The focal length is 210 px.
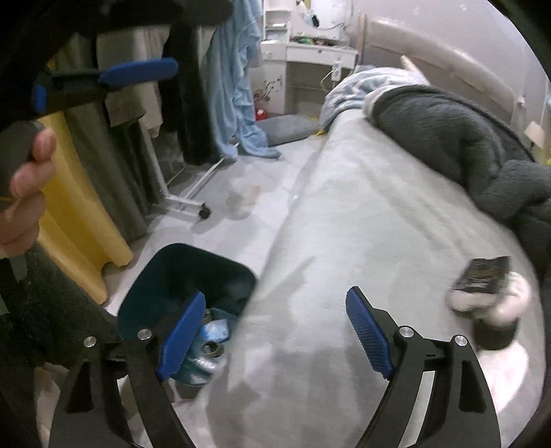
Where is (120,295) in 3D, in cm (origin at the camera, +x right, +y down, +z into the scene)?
(-54.9, 22.4, 57.9)

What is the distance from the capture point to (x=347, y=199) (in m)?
0.234

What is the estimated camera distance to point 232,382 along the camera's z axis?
0.386 feet

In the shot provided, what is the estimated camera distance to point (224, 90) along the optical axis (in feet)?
2.642

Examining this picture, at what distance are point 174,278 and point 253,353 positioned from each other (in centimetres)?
34.3

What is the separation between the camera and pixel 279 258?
8.12 inches

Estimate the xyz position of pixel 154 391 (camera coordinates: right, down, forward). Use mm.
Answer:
(-36, 47, 41)

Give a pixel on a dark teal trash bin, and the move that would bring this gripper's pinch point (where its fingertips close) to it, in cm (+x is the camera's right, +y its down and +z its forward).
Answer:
(162, 272), offset (-22.6, 4.5, 24.7)

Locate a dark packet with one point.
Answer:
(482, 276)

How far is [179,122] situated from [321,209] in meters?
0.478

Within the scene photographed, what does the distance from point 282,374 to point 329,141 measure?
16.78 inches

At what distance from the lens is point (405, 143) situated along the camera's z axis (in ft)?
1.046

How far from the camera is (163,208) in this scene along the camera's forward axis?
86.1cm

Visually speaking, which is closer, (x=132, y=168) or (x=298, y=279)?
(x=298, y=279)

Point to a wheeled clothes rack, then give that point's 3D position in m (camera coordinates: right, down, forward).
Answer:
(186,200), at (-0.356, -0.128, 0.796)

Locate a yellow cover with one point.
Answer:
(83,221)

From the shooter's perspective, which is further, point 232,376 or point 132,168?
point 132,168

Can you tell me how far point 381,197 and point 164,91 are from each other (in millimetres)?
571

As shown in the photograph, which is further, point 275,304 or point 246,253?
point 246,253

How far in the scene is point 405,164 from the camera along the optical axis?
28.9cm

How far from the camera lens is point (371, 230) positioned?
19.4 centimetres
